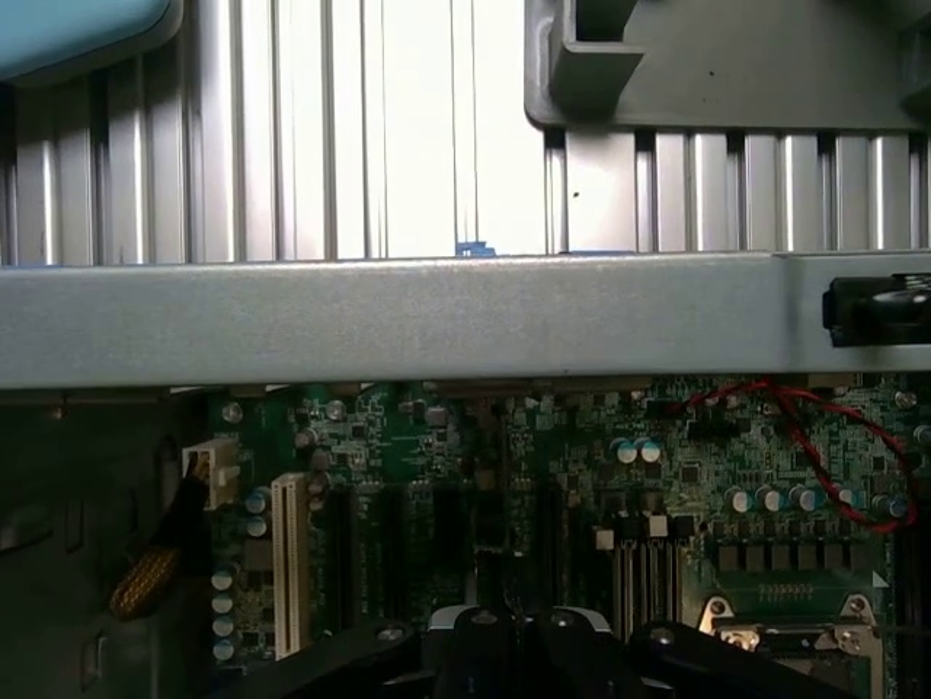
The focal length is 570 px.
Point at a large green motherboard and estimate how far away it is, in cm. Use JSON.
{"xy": [605, 501], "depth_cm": 22.9}
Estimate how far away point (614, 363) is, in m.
0.078
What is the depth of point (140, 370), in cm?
7.7
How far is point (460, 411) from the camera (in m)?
0.230
